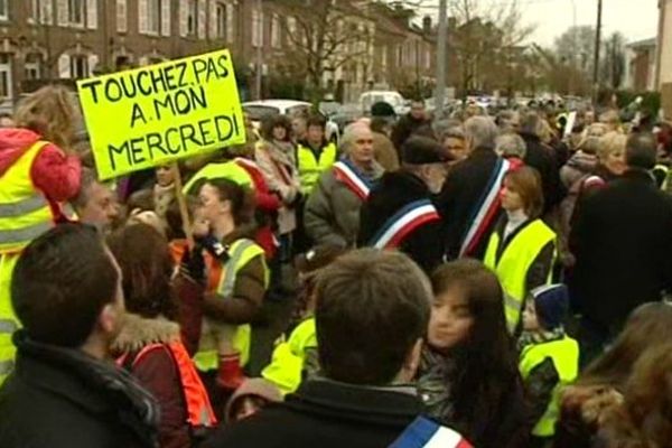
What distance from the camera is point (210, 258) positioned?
193 inches

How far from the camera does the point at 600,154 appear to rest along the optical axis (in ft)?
26.1

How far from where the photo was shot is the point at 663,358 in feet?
8.07

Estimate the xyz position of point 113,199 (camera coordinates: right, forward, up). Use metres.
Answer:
(-1.11, 5.55, 0.12)

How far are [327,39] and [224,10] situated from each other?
76.9ft

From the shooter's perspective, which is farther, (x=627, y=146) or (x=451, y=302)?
(x=627, y=146)

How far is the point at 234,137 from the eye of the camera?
20.3 feet

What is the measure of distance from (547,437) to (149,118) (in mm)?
2818

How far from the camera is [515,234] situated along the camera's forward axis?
5.79 metres

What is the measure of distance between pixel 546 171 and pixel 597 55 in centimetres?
3826

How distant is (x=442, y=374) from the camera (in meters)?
3.80

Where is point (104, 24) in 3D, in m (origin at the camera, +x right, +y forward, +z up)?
(-9.90, 47.62, 8.55)

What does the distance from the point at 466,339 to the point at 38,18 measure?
41.9m

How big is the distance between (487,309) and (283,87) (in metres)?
42.5

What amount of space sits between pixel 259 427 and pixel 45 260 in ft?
2.47

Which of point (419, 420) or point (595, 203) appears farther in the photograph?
point (595, 203)

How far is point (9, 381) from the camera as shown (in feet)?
8.89

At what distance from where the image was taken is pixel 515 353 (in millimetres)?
3916

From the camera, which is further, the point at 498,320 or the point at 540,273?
the point at 540,273

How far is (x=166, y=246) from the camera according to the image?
368 centimetres

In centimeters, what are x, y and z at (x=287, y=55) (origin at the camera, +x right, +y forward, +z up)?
(-202, 4625, 700)

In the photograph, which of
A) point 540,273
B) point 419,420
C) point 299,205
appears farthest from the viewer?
point 299,205

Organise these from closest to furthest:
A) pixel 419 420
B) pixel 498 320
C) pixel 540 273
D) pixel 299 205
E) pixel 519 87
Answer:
pixel 419 420, pixel 498 320, pixel 540 273, pixel 299 205, pixel 519 87
